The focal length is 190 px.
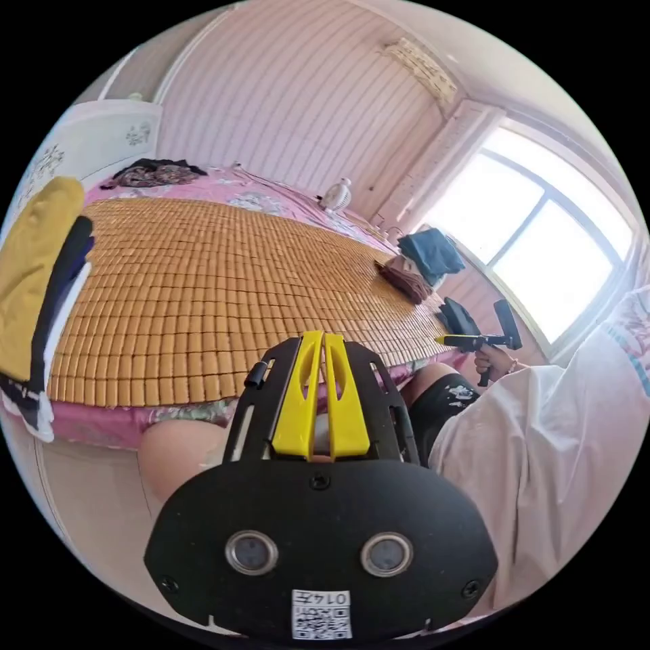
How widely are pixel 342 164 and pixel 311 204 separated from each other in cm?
90.4

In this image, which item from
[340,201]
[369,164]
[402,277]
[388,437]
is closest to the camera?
[388,437]

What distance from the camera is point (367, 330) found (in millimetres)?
535

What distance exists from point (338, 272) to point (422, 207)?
169.2 centimetres

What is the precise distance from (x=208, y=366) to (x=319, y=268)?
1.650ft

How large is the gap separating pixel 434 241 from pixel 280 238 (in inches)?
28.58

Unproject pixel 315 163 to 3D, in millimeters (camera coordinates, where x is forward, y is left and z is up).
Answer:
(1467, 126, 1694)

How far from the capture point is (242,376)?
11.28 inches

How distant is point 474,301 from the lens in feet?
4.685

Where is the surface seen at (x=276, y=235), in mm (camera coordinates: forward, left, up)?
(657, 194, 366)

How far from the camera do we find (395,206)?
1915 millimetres

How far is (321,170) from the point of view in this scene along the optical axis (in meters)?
1.555

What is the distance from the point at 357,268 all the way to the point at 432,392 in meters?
0.581

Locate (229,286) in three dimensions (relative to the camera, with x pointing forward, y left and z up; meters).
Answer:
(0.388, 0.221, 0.102)

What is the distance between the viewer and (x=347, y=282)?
0.672 metres

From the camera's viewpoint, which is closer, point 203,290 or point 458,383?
point 203,290

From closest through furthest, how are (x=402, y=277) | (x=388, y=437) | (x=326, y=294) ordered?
(x=388, y=437)
(x=326, y=294)
(x=402, y=277)

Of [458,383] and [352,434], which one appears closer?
[352,434]

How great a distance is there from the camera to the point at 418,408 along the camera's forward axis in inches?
17.65

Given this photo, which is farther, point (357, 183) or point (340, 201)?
point (357, 183)

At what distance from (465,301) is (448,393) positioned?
1514 mm

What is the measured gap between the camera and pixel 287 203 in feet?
3.380

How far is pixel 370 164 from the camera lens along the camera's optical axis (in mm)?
1594
